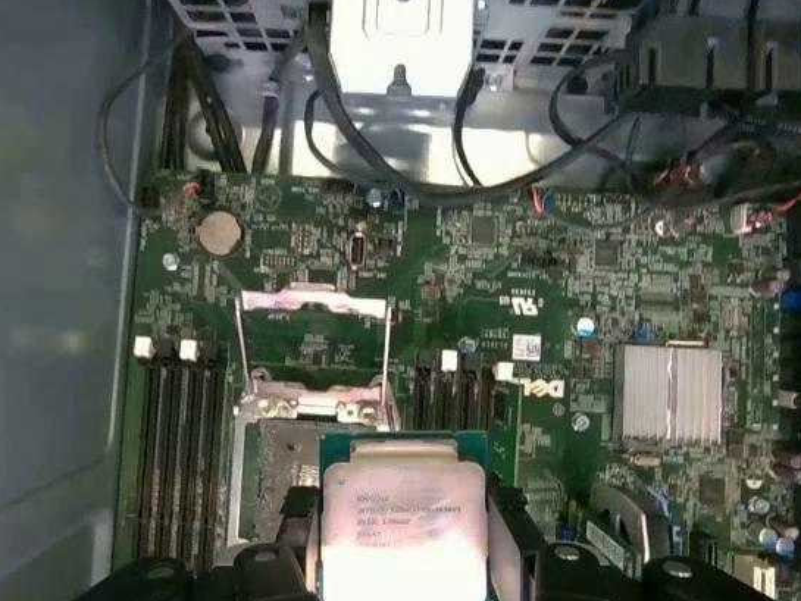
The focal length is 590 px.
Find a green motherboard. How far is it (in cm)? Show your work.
Position in the image: (528, 321)
Opposite edges: (130, 366), (774, 405)
Size in the image = sqrt((774 - 130)**2 + (405 - 366)**2) = 645 px
Physical size ~ 29.8 cm
Distance = focal length * physical size / size in the image = 590 * 29.8 / 645 = 27.3 cm
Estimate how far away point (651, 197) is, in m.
0.263
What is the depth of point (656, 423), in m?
0.255
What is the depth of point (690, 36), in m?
0.201
